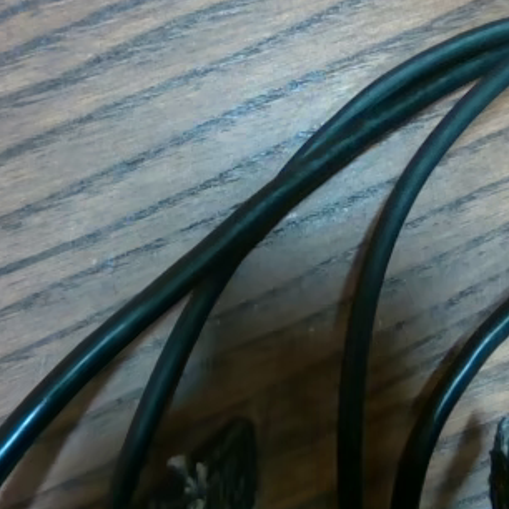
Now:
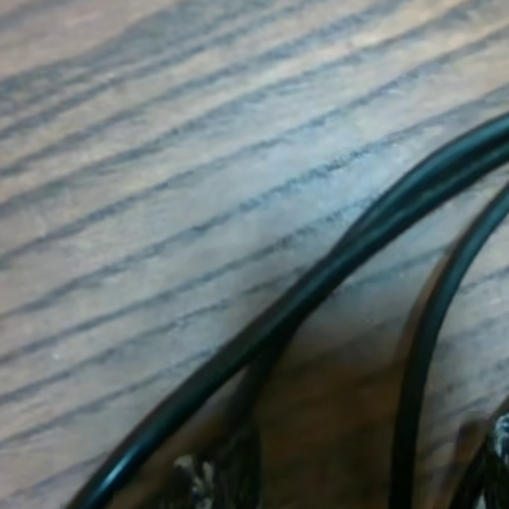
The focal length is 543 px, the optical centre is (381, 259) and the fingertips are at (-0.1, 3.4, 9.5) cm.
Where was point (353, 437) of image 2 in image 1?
[300, 377]
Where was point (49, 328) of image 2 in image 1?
out of view
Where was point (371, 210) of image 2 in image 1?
[313, 141]
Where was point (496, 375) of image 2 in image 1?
[447, 310]
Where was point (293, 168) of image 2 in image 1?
[229, 99]
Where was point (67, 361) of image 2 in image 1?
out of view
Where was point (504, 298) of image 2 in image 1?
[456, 232]
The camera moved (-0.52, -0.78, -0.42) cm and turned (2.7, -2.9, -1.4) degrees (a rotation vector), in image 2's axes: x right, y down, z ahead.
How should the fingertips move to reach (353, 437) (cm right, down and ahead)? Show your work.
Match in image 1: (300, 377)
Lens distortion: small
Corrected for the turn = (300, 377) rotated by (-2.7, 2.9, 1.4) degrees = (324, 402)
Parallax in y = 402 - 437 = -35 px
Pixels from centre = 402 - 259 = 143 px
Depth = (focal length * move down - pixels from centre * move ahead) / parallax = (543 * (-0.78) - 143 * (-0.42)) / (-35) = (-423.54 - (-60.06)) / (-35) = -363.48 / (-35) = 10.4 cm
Right of the camera = (x - centre x) * depth / focal length = (353 - 381) * 10.4 / 543 = -0.5 cm
Down from the camera = (y - centre y) * depth / focal length = (437 - 259) * 10.4 / 543 = 3.4 cm
Offset = (right, down, depth) - fingertips = (-0.5, 3.4, 10.4) - (-0.1, 3.4, 9.5) = (-0.4, 0.0, 0.9) cm
Would closing now pinch that exact spot? maybe
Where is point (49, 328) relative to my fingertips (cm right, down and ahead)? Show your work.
Match in image 1: out of view, so can't triangulate
Depth by eye: about 10.0 cm
Right of the camera = (x - centre x) * depth / focal length = (49 - 381) * 10.0 / 543 = -6.1 cm
Down from the camera = (y - centre y) * depth / focal length = (328 - 259) * 10.0 / 543 = 1.3 cm
Offset = (right, down, depth) - fingertips = (-6.1, 1.3, 10.0) - (-0.1, 3.4, 9.5) = (-6.0, -2.1, 0.5) cm
Would closing now pinch that exact spot? no
